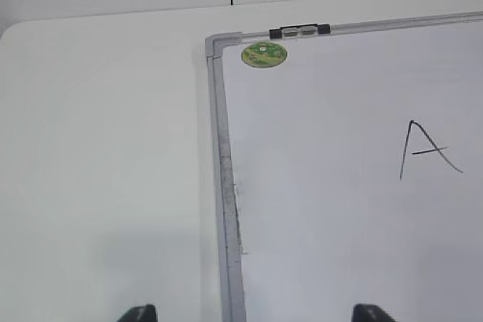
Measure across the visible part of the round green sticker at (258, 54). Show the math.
Real span ~ 5.4 cm
Edge pixels: (241, 54), (287, 54)
Span in pixels = 287 - 241 = 46 px
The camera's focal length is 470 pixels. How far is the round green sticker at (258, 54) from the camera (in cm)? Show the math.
Depth = focal length * real span / span in pixels = 470 * 5.4 / 46 = 55.2 cm
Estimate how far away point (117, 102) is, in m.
0.54
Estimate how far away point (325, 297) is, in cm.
35.1
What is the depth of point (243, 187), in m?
0.43
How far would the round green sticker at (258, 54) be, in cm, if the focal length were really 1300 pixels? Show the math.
Depth = focal length * real span / span in pixels = 1300 * 5.4 / 46 = 152.6 cm
